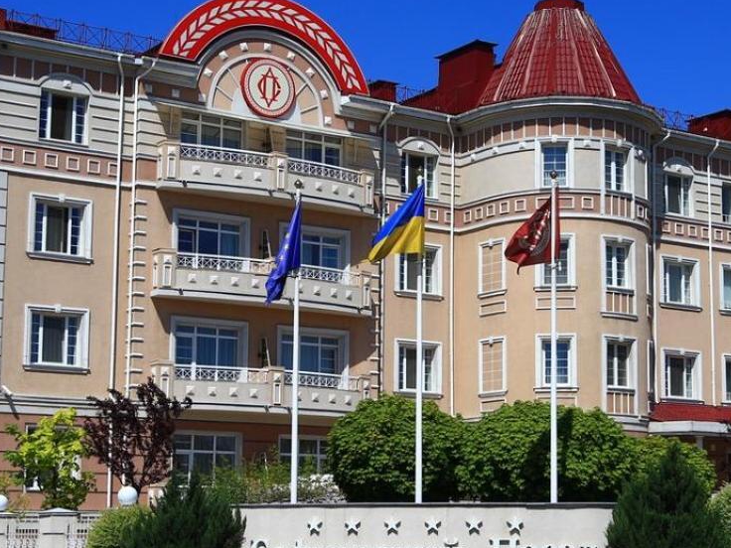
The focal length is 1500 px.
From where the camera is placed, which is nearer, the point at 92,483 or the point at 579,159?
the point at 92,483

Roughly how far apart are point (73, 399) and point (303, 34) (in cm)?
1271

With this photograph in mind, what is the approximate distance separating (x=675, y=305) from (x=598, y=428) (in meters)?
12.2

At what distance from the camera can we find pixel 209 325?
140ft

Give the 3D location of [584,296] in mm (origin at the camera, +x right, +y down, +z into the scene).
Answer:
(6488, 660, 44202)

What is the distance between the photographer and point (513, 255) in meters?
32.4

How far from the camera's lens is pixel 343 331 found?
44.7 m

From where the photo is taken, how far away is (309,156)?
45047 millimetres

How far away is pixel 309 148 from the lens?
45051 mm

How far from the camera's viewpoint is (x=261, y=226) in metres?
43.9

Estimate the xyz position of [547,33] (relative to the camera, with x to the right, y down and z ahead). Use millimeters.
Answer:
(5749, -7592, 47233)

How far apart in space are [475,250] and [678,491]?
21960 millimetres

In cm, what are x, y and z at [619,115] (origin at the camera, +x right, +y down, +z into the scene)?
(775, -484, 4562)

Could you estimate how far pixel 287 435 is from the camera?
140 feet

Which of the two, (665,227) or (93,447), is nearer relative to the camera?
(93,447)

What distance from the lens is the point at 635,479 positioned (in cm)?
2593

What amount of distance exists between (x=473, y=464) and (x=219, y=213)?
1130cm

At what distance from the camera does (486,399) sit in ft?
149

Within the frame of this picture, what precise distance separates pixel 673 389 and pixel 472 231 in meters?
8.37

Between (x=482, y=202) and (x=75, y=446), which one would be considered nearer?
(x=75, y=446)

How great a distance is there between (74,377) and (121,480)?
11.8 ft
